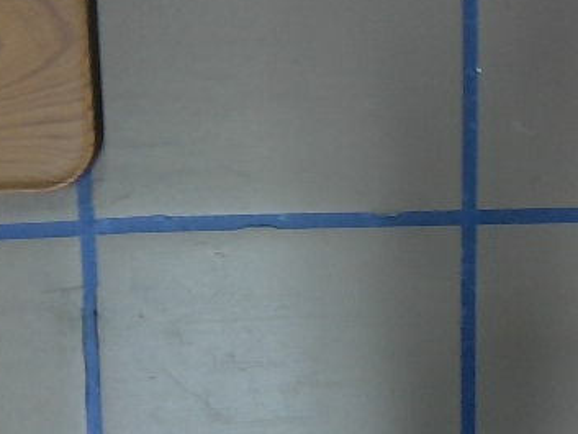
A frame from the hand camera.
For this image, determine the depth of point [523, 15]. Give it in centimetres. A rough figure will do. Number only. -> 47
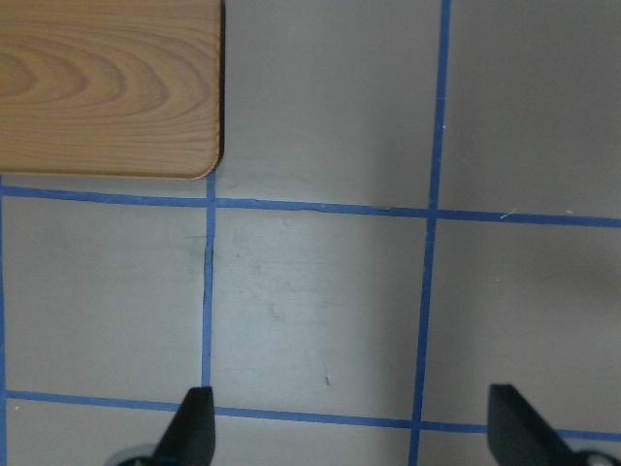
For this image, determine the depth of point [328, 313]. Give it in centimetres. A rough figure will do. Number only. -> 50
